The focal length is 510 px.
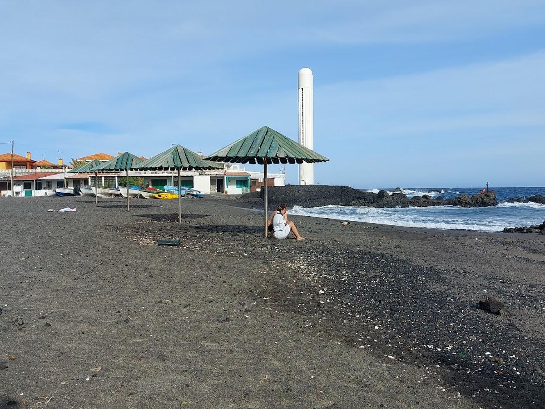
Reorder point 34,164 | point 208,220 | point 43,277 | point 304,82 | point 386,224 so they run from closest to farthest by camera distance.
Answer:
point 43,277, point 208,220, point 386,224, point 304,82, point 34,164

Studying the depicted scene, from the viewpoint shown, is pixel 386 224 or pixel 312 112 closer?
pixel 386 224

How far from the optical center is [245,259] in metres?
9.05

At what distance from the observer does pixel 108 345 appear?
15.2 feet

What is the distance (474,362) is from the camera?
447 centimetres

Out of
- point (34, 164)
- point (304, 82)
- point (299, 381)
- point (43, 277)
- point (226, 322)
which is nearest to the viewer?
point (299, 381)

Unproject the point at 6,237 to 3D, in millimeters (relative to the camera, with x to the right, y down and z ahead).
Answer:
(-5411, 681, 10688)

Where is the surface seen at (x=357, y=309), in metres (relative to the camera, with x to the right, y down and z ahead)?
(1.04, 1.27, 6.10)

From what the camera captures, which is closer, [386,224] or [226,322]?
[226,322]

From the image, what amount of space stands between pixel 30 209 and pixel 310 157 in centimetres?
1696

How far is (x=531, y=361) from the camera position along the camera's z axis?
14.8ft

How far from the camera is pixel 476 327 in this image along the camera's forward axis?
17.7ft

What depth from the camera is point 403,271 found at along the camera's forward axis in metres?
8.33

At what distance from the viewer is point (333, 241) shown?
39.7 ft

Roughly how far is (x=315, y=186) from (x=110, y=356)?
4546 cm

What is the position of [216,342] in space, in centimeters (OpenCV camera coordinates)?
(-52, 130, 479)

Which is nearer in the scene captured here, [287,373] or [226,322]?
[287,373]

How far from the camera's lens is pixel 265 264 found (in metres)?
8.60

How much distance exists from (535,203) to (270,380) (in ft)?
172

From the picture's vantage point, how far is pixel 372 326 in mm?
5482

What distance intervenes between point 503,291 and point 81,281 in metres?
5.86

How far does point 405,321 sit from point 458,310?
88 cm

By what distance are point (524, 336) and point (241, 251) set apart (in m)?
5.76
